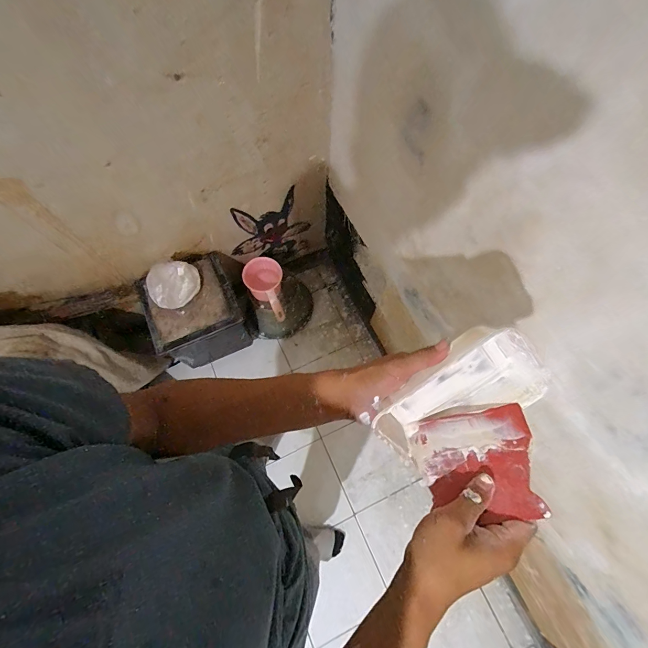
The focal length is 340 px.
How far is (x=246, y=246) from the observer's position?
4.019ft

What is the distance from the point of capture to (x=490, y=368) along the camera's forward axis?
1.231 ft

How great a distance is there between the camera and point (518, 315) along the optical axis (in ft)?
1.90

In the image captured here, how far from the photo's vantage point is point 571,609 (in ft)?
2.68

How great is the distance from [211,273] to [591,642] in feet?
4.72

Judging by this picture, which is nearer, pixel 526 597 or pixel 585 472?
pixel 585 472

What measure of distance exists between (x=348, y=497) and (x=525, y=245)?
1.08 meters

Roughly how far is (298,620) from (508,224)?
0.63 meters

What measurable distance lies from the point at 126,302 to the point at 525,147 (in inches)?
44.78

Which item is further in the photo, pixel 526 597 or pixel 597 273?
pixel 526 597

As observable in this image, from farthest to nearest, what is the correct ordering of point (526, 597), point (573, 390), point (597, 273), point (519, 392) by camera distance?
point (526, 597) → point (573, 390) → point (597, 273) → point (519, 392)

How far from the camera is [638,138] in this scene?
32.3 cm

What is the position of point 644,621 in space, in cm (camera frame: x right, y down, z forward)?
(57.6, 53.6, 60.8)

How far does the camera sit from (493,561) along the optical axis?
0.946ft

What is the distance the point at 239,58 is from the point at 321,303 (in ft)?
3.02

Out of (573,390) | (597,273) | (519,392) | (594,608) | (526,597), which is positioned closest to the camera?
(519,392)

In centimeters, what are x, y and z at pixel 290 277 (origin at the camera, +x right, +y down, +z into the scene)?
(-12.9, -17.9, 128.9)

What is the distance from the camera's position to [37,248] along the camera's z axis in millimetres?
834

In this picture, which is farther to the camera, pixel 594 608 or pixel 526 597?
pixel 526 597

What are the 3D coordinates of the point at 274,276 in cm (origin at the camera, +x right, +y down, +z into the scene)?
(-17.7, -16.9, 120.4)

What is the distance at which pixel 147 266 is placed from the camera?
1045 mm

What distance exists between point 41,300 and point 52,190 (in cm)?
36.9

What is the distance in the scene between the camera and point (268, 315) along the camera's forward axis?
127.0 cm
